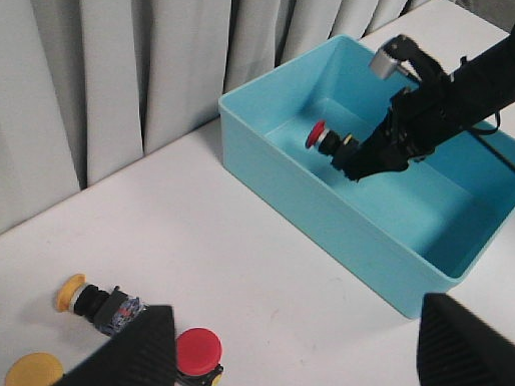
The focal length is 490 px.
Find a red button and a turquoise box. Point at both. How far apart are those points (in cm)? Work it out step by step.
Red button: at (197, 344), depth ≈ 38.9 cm
Turquoise box: at (409, 231), depth ≈ 59.3 cm
Gap across the image ≈ 22.2 cm
Depth gap = 59.3 - 38.9 = 20.4 cm
Straight-line distance = √(gap across the image² + depth gap²) = √(22.2² + 20.4²) = 30.1 cm
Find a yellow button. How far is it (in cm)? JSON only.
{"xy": [37, 371], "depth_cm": 35.6}
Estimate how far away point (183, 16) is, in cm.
46.8
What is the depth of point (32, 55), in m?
0.381
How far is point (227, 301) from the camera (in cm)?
49.9
